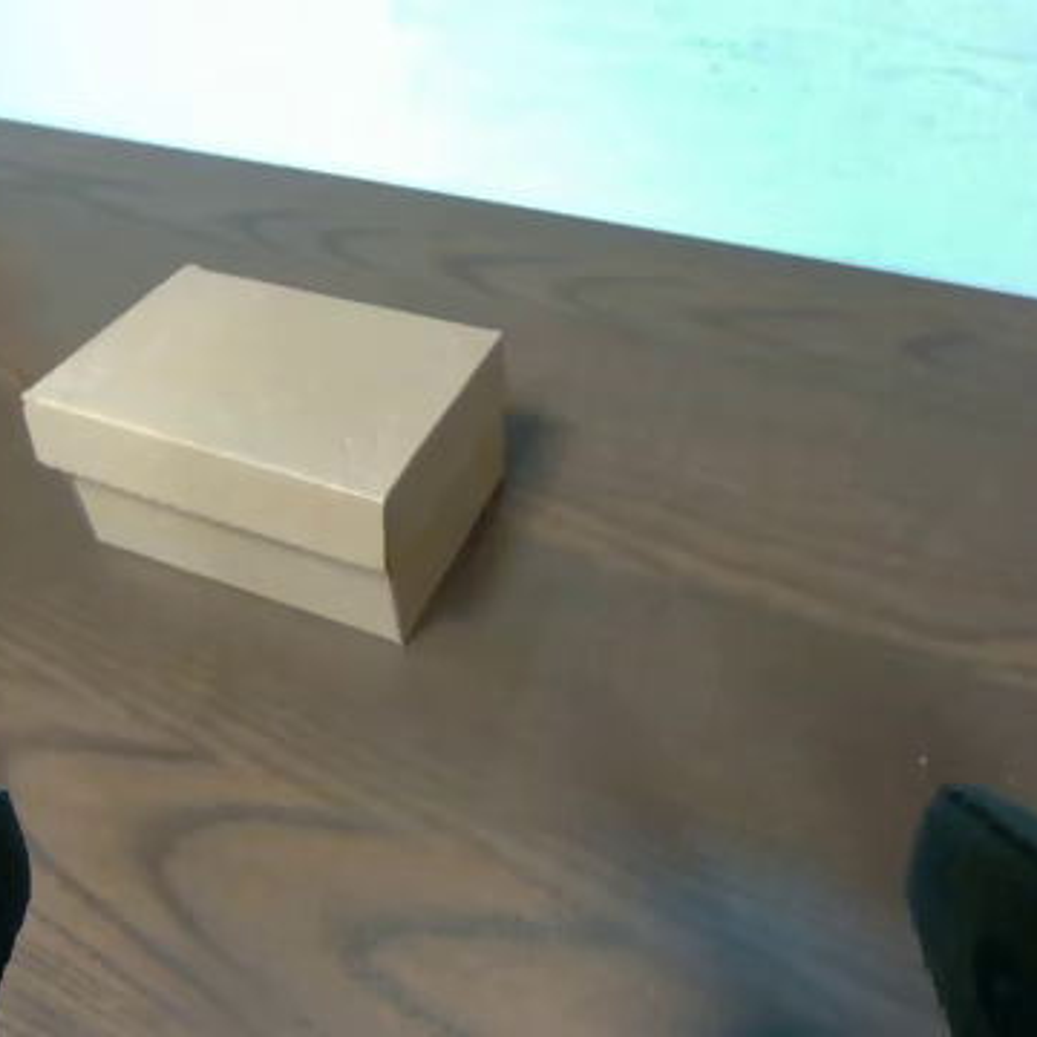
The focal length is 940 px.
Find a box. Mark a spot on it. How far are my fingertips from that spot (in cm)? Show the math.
Where the fingertips would meet: at (458, 857), depth: about 9.5 cm
Box: at (269, 422), depth: about 42.6 cm
Forward = object depth - fingertip depth = 42.6 - 9.5 = 33.1 cm
Right of the fingertips: about -8.7 cm
Down from the fingertips: about -7.7 cm
Total distance = sqrt(forward^2 + right^2 + down^2) = sqrt(33.1^2 + (-8.7)^2 + (-7.7)^2) = 35.1 cm
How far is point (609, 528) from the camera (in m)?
0.511
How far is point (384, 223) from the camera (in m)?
0.767
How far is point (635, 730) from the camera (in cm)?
42.2
